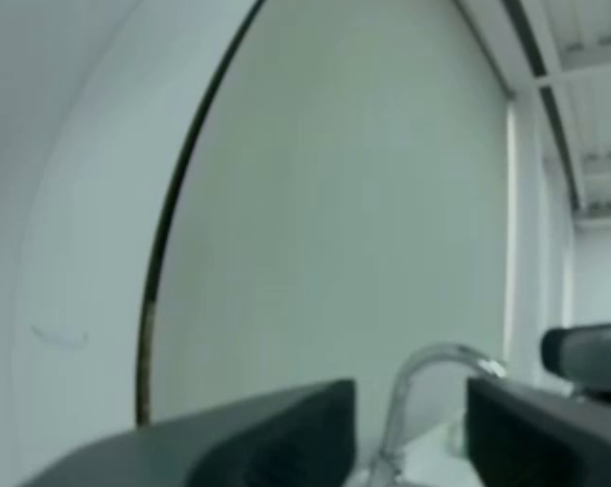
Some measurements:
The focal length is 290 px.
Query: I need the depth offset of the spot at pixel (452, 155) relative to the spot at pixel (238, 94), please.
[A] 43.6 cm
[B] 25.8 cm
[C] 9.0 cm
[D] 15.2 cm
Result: [A]
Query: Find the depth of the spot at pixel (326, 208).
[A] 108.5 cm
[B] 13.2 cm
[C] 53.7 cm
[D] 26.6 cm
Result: [C]
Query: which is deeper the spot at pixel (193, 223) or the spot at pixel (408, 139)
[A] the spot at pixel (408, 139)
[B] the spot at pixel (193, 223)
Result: [A]
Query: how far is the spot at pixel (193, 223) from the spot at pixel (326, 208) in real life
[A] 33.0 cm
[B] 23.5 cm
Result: [B]
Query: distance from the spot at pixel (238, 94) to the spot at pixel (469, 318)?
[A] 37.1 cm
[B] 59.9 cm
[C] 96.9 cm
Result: [C]
